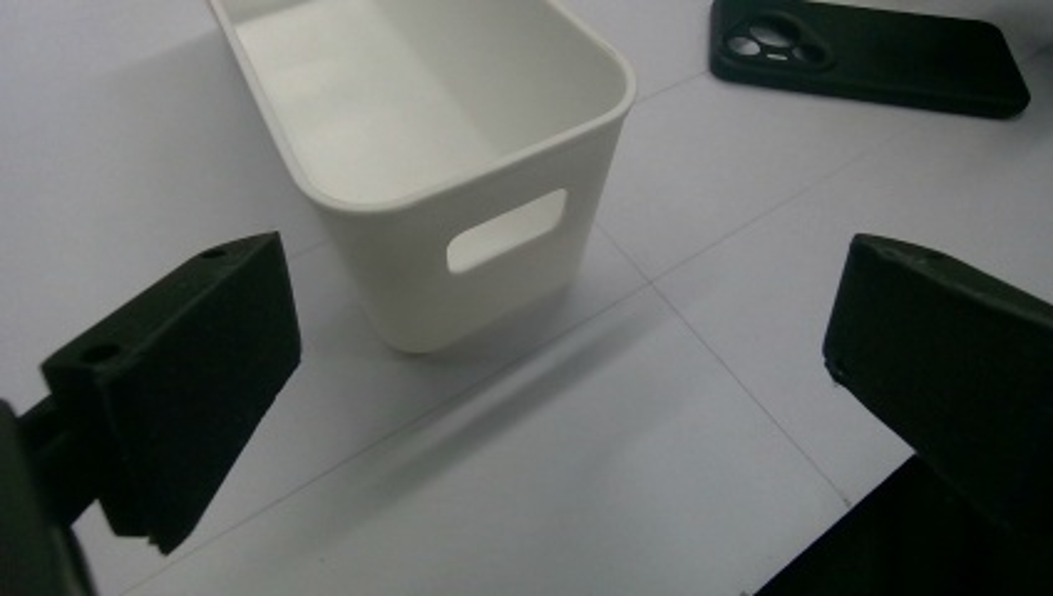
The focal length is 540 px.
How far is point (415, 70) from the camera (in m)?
0.293
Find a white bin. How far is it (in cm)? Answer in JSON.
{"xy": [497, 199], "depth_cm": 14.4}
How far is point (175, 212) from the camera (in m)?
0.243
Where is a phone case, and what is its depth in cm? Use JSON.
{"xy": [870, 55], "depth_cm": 29.9}
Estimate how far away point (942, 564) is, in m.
0.172
